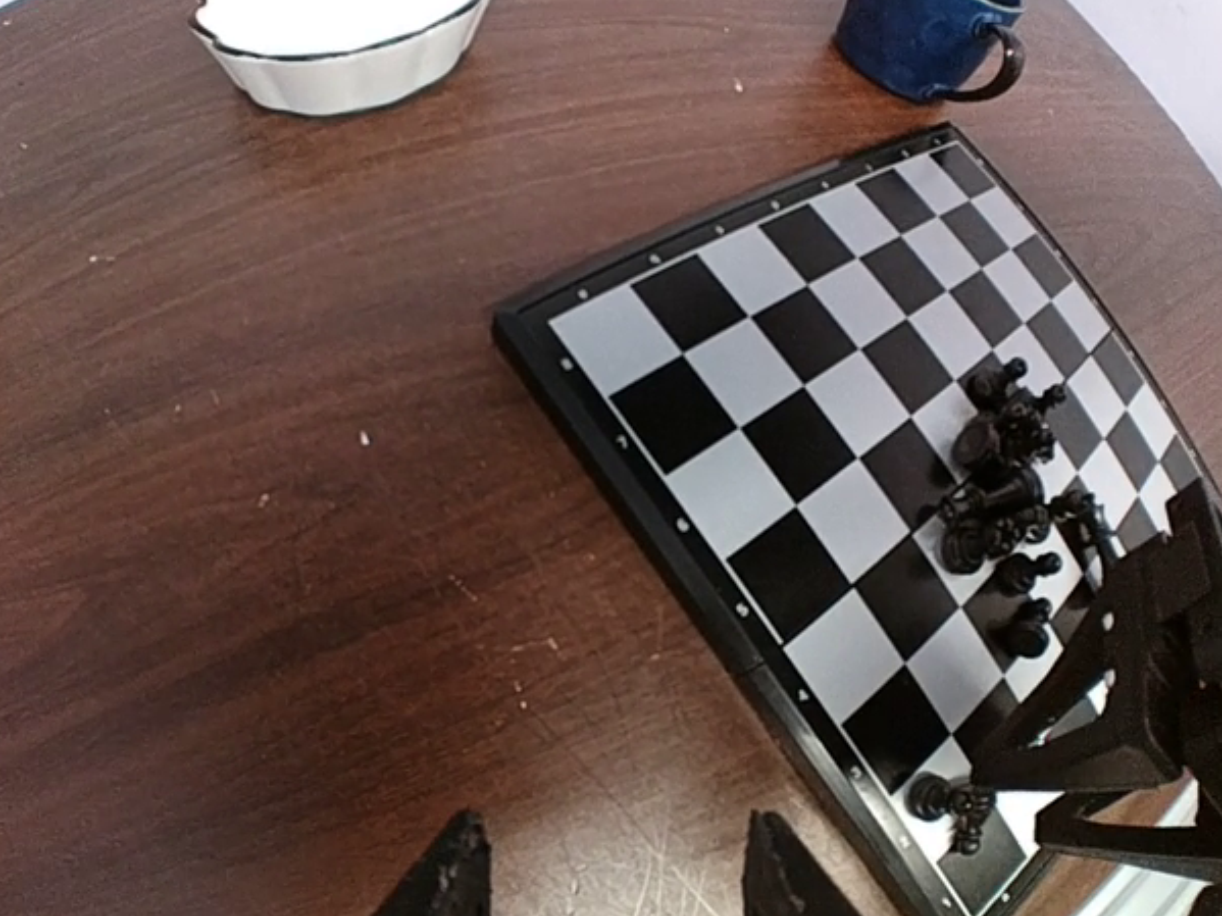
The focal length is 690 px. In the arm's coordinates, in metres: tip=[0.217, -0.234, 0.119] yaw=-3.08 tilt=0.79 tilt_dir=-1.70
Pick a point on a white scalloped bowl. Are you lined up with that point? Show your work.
White scalloped bowl: at (323, 82)
Spot straight below the gripper: (550, 786)
Error right in the image: about -0.108 m
Error up in the image: about 0.249 m
Image right, in the arm's axes = (cos(yaw), sin(yaw)) = (cos(-3.08), sin(-3.08)) = (-0.998, -0.062)
Image up, in the arm's axes = (-sin(yaw), cos(yaw)) = (0.062, -0.998)
Move = error right * image right + error up * image up = -0.108 * (-0.998, -0.062) + 0.249 * (0.062, -0.998) = (0.123, -0.242) m
New position = tip + move = (0.217, -0.234) + (0.123, -0.242) = (0.340, -0.476) m
Distance to move = sqrt(0.123^2 + (-0.242)^2) = 0.271 m
Lined up (within 0.02 m)? 0.271 >= 0.02, so no
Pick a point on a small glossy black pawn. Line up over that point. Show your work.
Small glossy black pawn: at (1016, 572)
Spot straight below the gripper: (550, 786)
Error right in the image: about 0.164 m
Error up in the image: about 0.066 m
Image right, in the arm's axes = (cos(yaw), sin(yaw)) = (cos(-3.08), sin(-3.08)) = (-0.998, -0.062)
Image up, in the arm's axes = (-sin(yaw), cos(yaw)) = (0.062, -0.998)
Move = error right * image right + error up * image up = 0.164 * (-0.998, -0.062) + 0.066 * (0.062, -0.998) = (-0.160, -0.076) m
New position = tip + move = (0.217, -0.234) + (-0.160, -0.076) = (0.057, -0.310) m
Distance to move = sqrt((-0.160)^2 + (-0.076)^2) = 0.177 m
Lined up before the move (within 0.02 m)? 0.177 >= 0.02, so no
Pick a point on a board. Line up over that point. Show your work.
Board: at (753, 372)
Spot straight below the gripper: (550, 786)
Error right in the image: about 0.063 m
Error up in the image: about 0.135 m
Image right, in the arm's axes = (cos(yaw), sin(yaw)) = (cos(-3.08), sin(-3.08)) = (-0.998, -0.062)
Image up, in the arm's axes = (-sin(yaw), cos(yaw)) = (0.062, -0.998)
Move = error right * image right + error up * image up = 0.063 * (-0.998, -0.062) + 0.135 * (0.062, -0.998) = (-0.055, -0.139) m
New position = tip + move = (0.217, -0.234) + (-0.055, -0.139) = (0.162, -0.373) m
Distance to move = sqrt((-0.055)^2 + (-0.139)^2) = 0.149 m
Lined up before the move (within 0.02 m)? 0.149 >= 0.02, so no
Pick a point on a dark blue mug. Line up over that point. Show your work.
Dark blue mug: at (917, 35)
Spot straight below the gripper: (550, 786)
Error right in the image: about 0.168 m
Error up in the image: about 0.341 m
Image right, in the arm's axes = (cos(yaw), sin(yaw)) = (cos(-3.08), sin(-3.08)) = (-0.998, -0.062)
Image up, in the arm's axes = (-sin(yaw), cos(yaw)) = (0.062, -0.998)
Move = error right * image right + error up * image up = 0.168 * (-0.998, -0.062) + 0.341 * (0.062, -0.998) = (-0.147, -0.351) m
New position = tip + move = (0.217, -0.234) + (-0.147, -0.351) = (0.070, -0.585) m
Distance to move = sqrt((-0.147)^2 + (-0.351)^2) = 0.381 m
Lined up before the move (within 0.02 m)? 0.381 >= 0.02, so no
